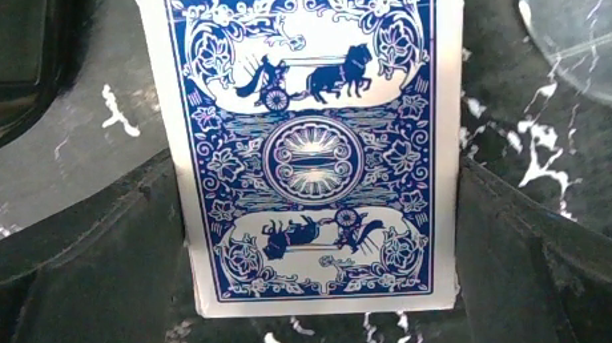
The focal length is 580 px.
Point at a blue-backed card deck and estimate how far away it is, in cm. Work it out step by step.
Pixel: (304, 35)
Opposite edges: (168, 134), (458, 122)
Span in pixels = √((458 - 168)² + (134 - 122)²) = 290 px
Real span ≈ 6.1 cm
Distance = focal length · real span / span in pixels = 580 · 6.1 / 290 = 12.2 cm
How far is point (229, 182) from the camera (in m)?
0.126
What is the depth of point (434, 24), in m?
0.113
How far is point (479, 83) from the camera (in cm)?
14.3
